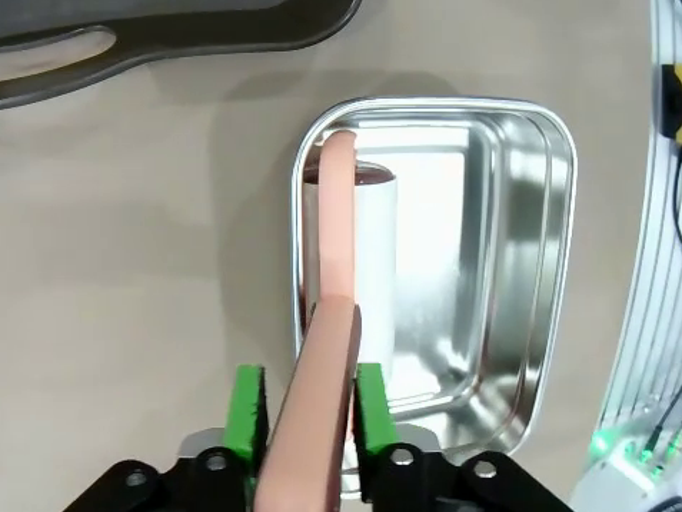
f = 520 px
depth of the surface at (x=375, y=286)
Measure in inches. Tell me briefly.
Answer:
Along the camera's viewing axis, the surface at (x=375, y=286) is 8.4 in out.
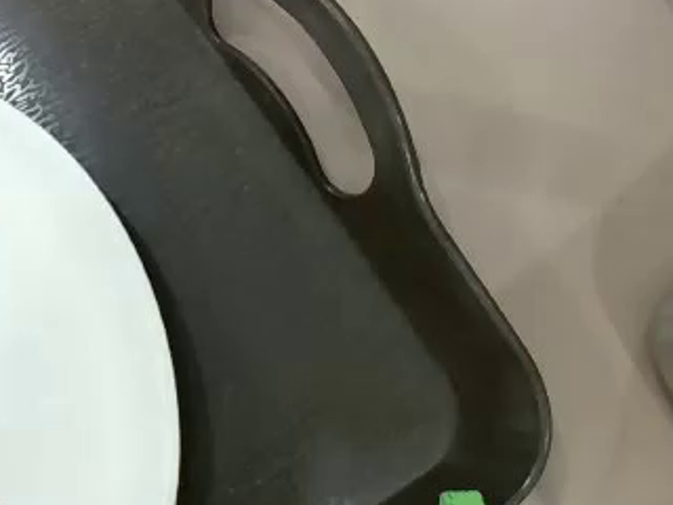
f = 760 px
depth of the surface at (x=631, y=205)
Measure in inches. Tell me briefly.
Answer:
Along the camera's viewing axis, the surface at (x=631, y=205) is 10.0 in out.
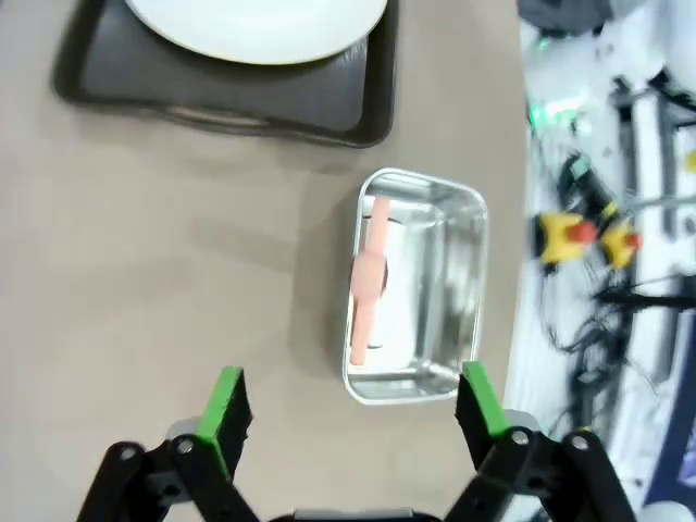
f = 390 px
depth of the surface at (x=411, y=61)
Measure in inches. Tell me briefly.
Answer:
Along the camera's viewing axis, the surface at (x=411, y=61) is 14.3 in out.
